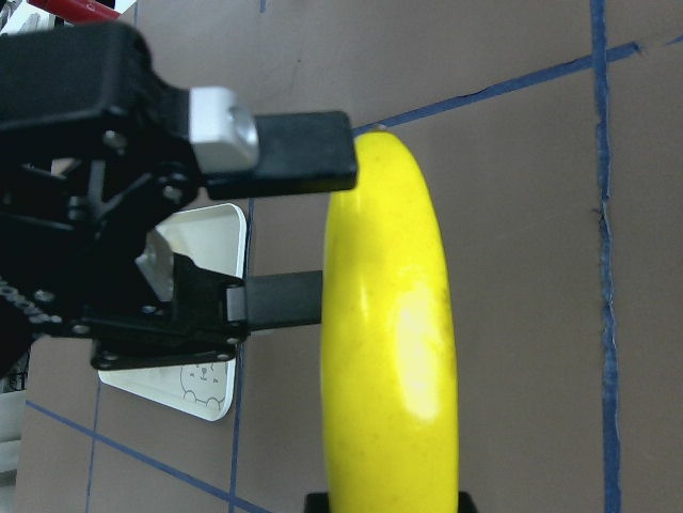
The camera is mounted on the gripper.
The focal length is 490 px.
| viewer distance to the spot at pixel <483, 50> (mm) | 414 |
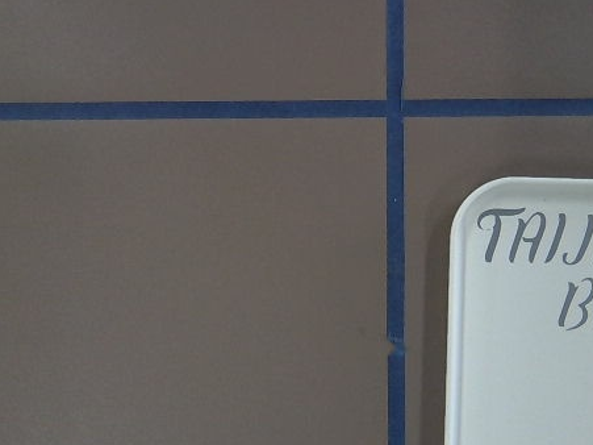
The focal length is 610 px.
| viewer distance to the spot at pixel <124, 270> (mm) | 356 |
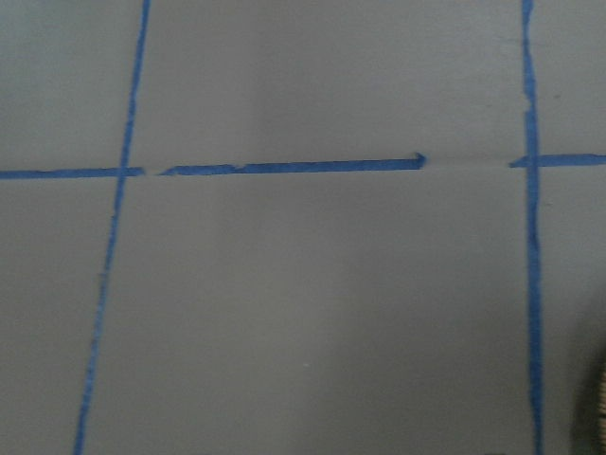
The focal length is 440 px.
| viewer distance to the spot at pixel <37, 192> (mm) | 485 |
